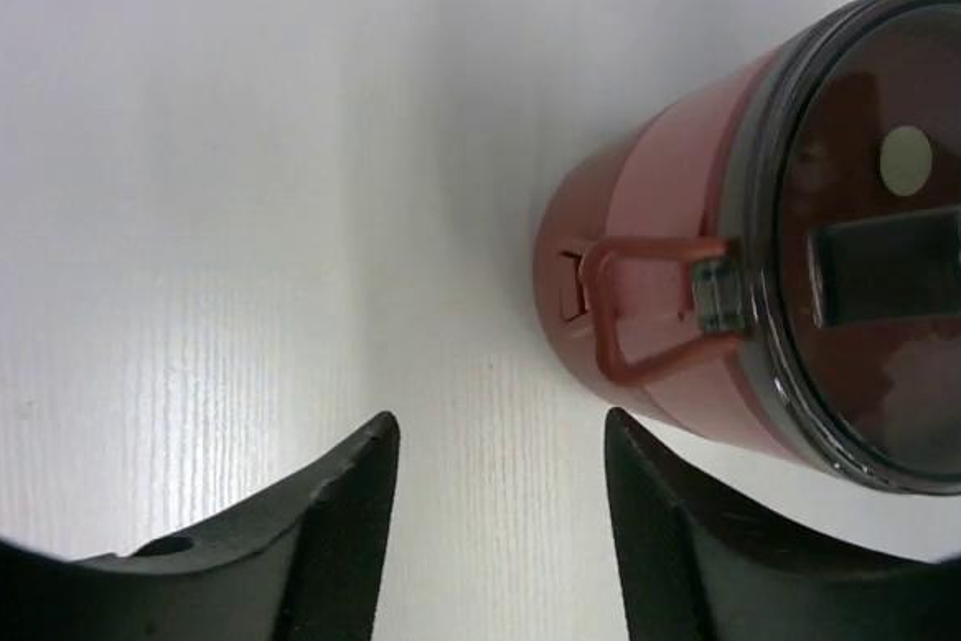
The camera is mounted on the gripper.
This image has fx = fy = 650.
the curved handle located at column 609, row 251 ahead of fingertips along the gripper's axis: 6.3 centimeters
tool tip to the lid located at column 900, row 356: 12.0 centimeters
the curved handle located at column 609, row 251 L/R of the gripper: right
